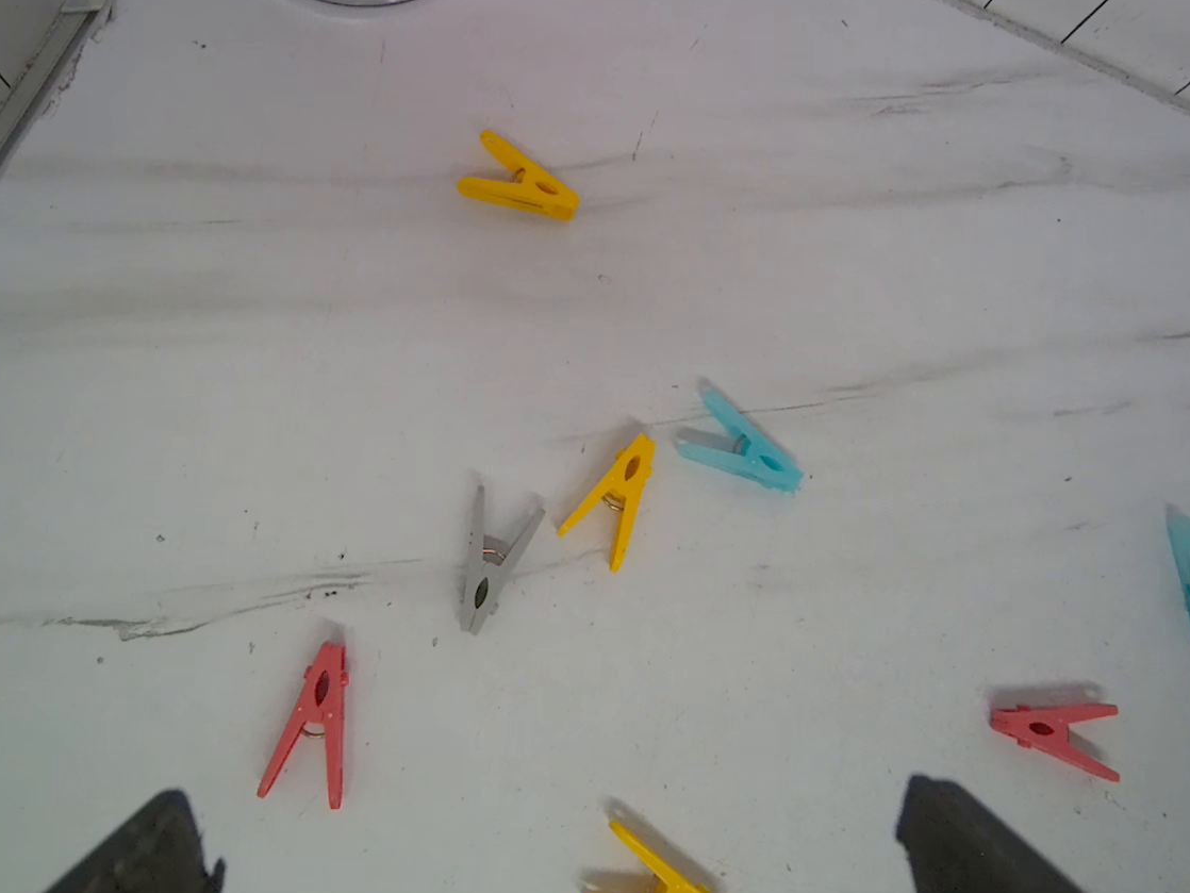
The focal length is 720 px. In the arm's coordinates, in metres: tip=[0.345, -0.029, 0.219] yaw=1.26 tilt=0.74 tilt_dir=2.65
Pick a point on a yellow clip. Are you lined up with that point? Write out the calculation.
Yellow clip: at (533, 195)
Where the gripper would land, going straight down: (451, 673)
Offset right in the image ≈ 0.034 m
Offset up in the image ≈ 0.200 m
Image right, in the arm's axes = (cos(yaw), sin(yaw)) = (cos(1.26), sin(1.26)) = (0.306, 0.952)
Image up, in the arm's axes = (-sin(yaw), cos(yaw)) = (-0.952, 0.306)
Move = offset right · image right + offset up · image up = 0.034 · (0.306, 0.952) + 0.200 · (-0.952, 0.306) = (-0.180, 0.094) m
Goal = tip + move = (0.345, -0.029) + (-0.180, 0.094) = (0.165, 0.065) m
Distance to move = √((-0.180)² + 0.094²) = 0.203 m
Lined up (within 0.02 m)? 0.203 ≥ 0.02, so no
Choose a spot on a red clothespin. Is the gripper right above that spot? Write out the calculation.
Red clothespin: at (320, 705)
Where the gripper would land, going straight down: (451, 673)
Offset right in the image ≈ -0.050 m
Offset up in the image ≈ -0.010 m
Image right, in the arm's axes = (cos(yaw), sin(yaw)) = (cos(1.26), sin(1.26)) = (0.306, 0.952)
Image up, in the arm's axes = (-sin(yaw), cos(yaw)) = (-0.952, 0.306)
Move = offset right · image right + offset up · image up = -0.050 · (0.306, 0.952) + (-0.010) · (-0.952, 0.306) = (-0.006, -0.051) m
Goal = tip + move = (0.345, -0.029) + (-0.006, -0.051) = (0.339, -0.080) m
Distance to move = √((-0.006)² + (-0.051)²) = 0.051 m
Lined up (within 0.02 m)? 0.051 ≥ 0.02, so no
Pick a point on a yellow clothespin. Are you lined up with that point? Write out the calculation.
Yellow clothespin: at (618, 492)
Where the gripper would land, going straight down: (451, 673)
Offset right in the image ≈ 0.070 m
Offset up in the image ≈ 0.069 m
Image right, in the arm's axes = (cos(yaw), sin(yaw)) = (cos(1.26), sin(1.26)) = (0.306, 0.952)
Image up, in the arm's axes = (-sin(yaw), cos(yaw)) = (-0.952, 0.306)
Move = offset right · image right + offset up · image up = 0.070 · (0.306, 0.952) + 0.069 · (-0.952, 0.306) = (-0.044, 0.088) m
Goal = tip + move = (0.345, -0.029) + (-0.044, 0.088) = (0.301, 0.059) m
Distance to move = √((-0.044)² + 0.088²) = 0.098 m
Lined up (within 0.02 m)? 0.098 ≥ 0.02, so no
